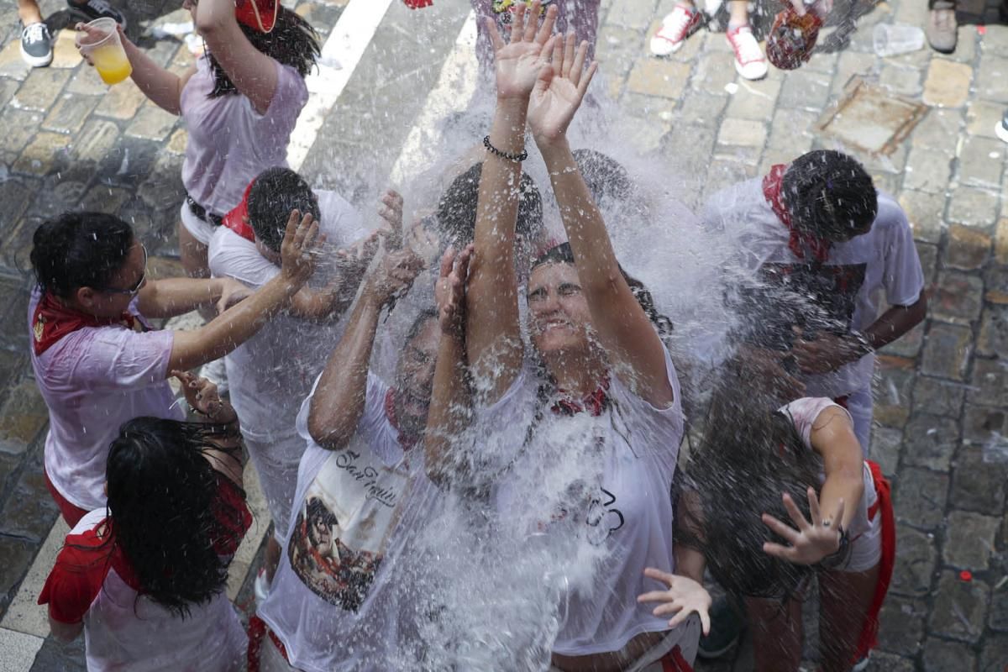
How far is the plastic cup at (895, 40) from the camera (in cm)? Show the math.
Opposite edges: (871, 40), (925, 40)
True span ~ 32.8 cm
Span in the image = 925 - 871 = 54 px
Focal length ~ 1030 px
Depth = focal length * true span / span in the image = 1030 * 32.8 / 54 = 625.6 cm
